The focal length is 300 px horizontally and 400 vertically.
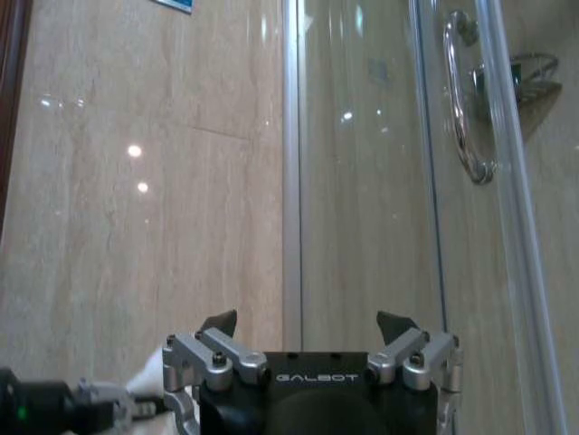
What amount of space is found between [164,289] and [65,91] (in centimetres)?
32.7

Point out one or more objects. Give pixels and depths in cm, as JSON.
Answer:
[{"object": "chrome handle", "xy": [457, 99], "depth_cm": 33.6}]

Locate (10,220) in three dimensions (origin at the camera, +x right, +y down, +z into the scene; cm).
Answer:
(-46.9, -0.4, 48.1)

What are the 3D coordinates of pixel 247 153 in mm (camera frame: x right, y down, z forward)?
(-112, -121, 683)

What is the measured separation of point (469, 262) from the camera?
331 mm

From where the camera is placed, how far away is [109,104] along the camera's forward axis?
22.47 inches

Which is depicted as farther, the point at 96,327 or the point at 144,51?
the point at 144,51

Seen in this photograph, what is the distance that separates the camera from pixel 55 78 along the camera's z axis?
0.54m

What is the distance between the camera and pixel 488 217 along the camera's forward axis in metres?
0.32

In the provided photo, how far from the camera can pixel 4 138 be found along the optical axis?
480 mm

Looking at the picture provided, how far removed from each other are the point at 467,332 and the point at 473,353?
17mm

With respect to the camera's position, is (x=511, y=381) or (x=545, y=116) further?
(x=545, y=116)

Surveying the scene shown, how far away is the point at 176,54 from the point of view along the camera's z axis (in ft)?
2.11

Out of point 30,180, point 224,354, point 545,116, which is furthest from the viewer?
point 545,116

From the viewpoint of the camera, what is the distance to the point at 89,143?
546mm

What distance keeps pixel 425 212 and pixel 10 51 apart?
2.278 feet

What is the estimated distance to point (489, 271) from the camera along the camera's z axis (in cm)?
31.7

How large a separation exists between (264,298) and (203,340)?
0.50m
